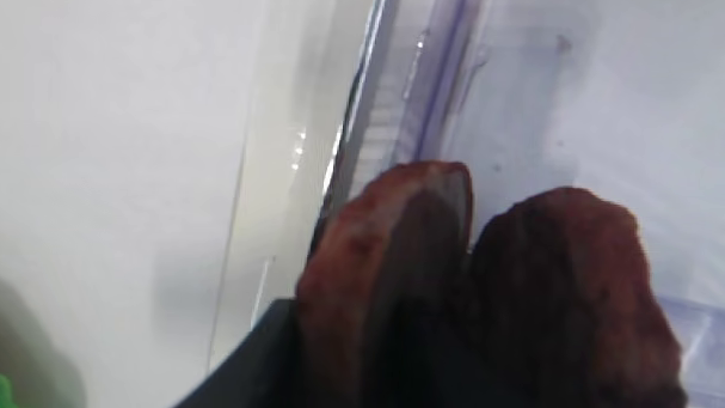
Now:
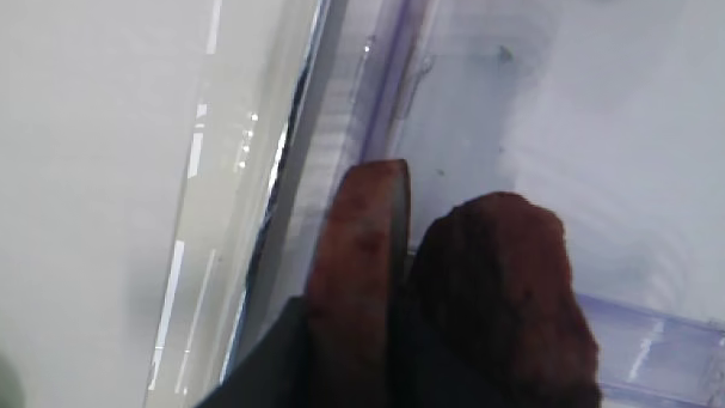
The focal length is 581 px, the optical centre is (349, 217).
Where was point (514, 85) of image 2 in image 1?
[573, 77]
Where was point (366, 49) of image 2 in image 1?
[419, 44]
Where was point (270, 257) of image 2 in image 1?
hidden
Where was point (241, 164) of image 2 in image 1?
[294, 166]
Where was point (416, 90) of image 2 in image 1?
[471, 84]
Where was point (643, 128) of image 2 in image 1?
[711, 119]
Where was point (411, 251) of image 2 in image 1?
[469, 250]
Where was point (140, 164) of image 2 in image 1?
[196, 165]
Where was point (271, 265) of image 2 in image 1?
hidden
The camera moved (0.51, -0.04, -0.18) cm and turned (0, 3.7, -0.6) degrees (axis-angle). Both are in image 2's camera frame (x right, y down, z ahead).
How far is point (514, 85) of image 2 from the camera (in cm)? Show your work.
Same point in image 1: (573, 77)
Lens distortion: small
With the camera's turn undone = (573, 77) rotated by (0, -3.7, 0.6) degrees = (532, 82)
Parallax in x = 532 − 514 = 18 px
Pixels from centre = 532 − 349 = 183 px
Depth = (focal length × move right − pixels from centre × move ahead) ÷ parallax = (581 × 0.51 − 183 × (-0.18)) ÷ 18 = (296.31 − (-32.94)) ÷ 18 = 329.25 ÷ 18 = 18.3 cm
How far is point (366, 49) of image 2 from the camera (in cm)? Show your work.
Same point in image 1: (419, 44)
Lens distortion: small
With the camera's turn undone = (419, 44) rotated by (0, -3.7, 0.6) degrees = (383, 46)
Parallax in x = 383 − 366 = 17 px
Pixels from centre = 383 − 349 = 34 px
Depth = (focal length × move right − pixels from centre × move ahead) ÷ parallax = (581 × 0.51 − 34 × (-0.18)) ÷ 17 = (296.31 − (-6.12)) ÷ 17 = 302.43 ÷ 17 = 17.8 cm
